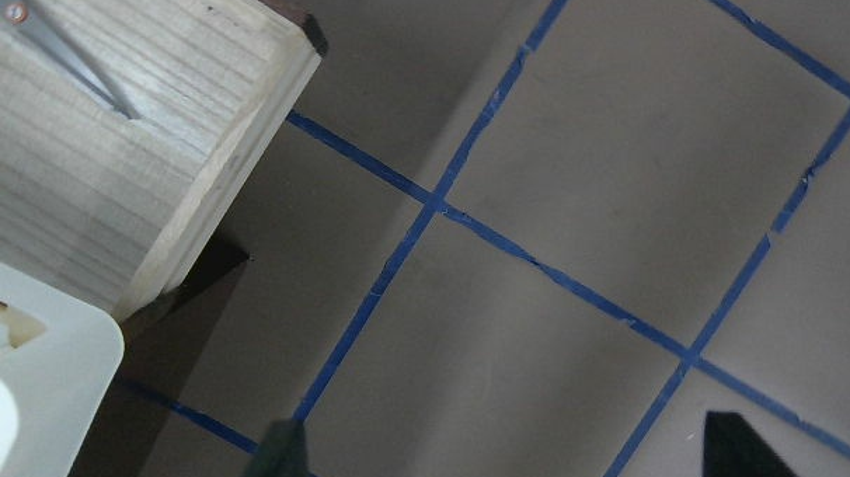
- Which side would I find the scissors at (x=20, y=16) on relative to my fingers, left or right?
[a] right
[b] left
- b
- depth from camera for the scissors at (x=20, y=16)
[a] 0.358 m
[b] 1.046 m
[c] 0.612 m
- a
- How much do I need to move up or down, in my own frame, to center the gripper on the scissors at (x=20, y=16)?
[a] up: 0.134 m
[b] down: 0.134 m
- a
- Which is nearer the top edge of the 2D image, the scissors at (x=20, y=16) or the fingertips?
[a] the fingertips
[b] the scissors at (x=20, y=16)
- b
